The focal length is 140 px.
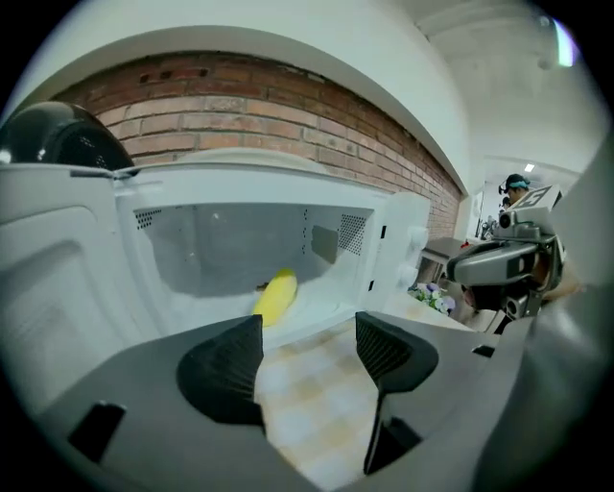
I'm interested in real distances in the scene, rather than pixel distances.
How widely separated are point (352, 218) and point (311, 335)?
215 millimetres

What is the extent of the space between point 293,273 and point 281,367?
0.600 feet

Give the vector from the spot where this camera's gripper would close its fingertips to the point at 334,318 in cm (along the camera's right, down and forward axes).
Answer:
(3.9, 7.8, 12.9)

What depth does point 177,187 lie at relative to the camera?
0.086 meters

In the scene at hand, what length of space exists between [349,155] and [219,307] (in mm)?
624

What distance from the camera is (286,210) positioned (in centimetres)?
40.4

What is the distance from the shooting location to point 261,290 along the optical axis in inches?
11.60

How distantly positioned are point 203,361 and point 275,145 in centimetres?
47.7

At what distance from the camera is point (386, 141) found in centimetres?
56.1

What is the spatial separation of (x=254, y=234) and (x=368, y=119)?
26.07 inches

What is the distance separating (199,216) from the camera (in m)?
0.296

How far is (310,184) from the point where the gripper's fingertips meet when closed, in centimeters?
11.7

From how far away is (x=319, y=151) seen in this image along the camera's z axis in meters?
0.440

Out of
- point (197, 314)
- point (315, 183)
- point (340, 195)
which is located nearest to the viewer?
point (315, 183)

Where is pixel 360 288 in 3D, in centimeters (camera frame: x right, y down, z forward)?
(9.2, 7.8, 24.3)

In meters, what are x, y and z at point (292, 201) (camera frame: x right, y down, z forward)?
(-0.015, -0.042, 0.136)

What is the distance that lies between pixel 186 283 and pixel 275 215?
0.270m

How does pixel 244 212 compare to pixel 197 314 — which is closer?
pixel 197 314

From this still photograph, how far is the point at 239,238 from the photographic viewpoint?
36.4cm

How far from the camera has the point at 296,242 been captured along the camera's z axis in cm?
44.7

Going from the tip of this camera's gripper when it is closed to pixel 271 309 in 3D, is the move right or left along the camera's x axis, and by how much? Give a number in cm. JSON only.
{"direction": "left", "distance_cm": 6.8}

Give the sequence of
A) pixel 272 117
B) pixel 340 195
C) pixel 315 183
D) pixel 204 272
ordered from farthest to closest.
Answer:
1. pixel 272 117
2. pixel 204 272
3. pixel 340 195
4. pixel 315 183

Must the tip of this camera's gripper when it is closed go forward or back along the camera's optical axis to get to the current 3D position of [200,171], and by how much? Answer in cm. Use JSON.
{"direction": "back", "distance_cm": 2.0}

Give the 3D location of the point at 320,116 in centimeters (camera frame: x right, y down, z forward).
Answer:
(4.3, -43.6, 39.9)

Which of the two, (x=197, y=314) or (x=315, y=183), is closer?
(x=315, y=183)

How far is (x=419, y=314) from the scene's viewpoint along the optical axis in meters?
0.270

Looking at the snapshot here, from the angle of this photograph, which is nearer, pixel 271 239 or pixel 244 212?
pixel 244 212
